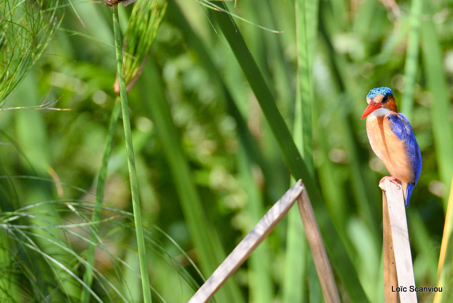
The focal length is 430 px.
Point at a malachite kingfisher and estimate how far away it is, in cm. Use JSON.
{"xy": [393, 140], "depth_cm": 35.5}
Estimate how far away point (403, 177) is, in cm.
37.8
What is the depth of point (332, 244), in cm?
41.1
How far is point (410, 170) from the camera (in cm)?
36.9
